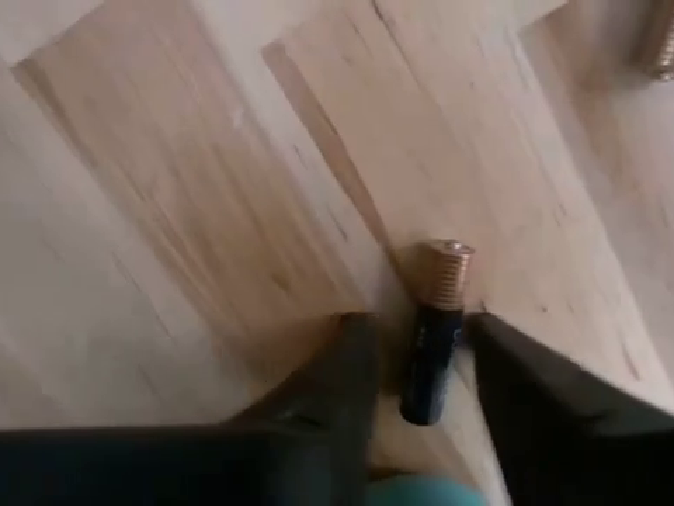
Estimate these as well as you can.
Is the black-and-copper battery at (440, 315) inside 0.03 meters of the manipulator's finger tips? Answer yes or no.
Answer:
Yes.
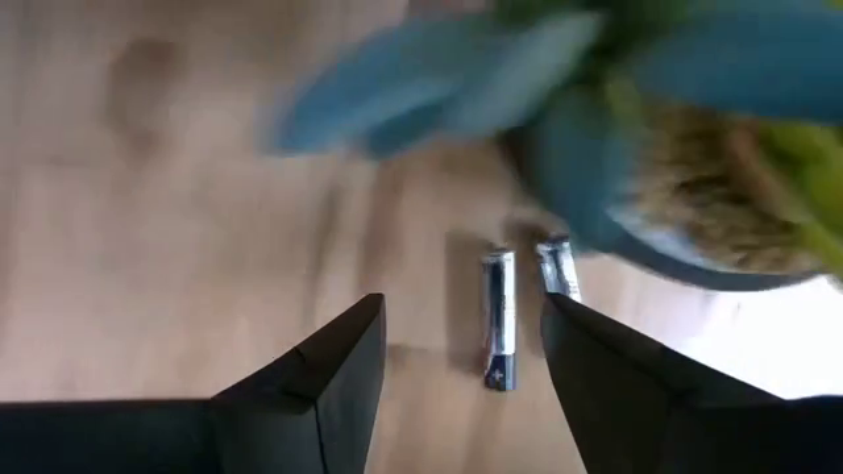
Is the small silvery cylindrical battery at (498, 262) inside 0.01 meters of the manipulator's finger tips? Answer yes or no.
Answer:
No.
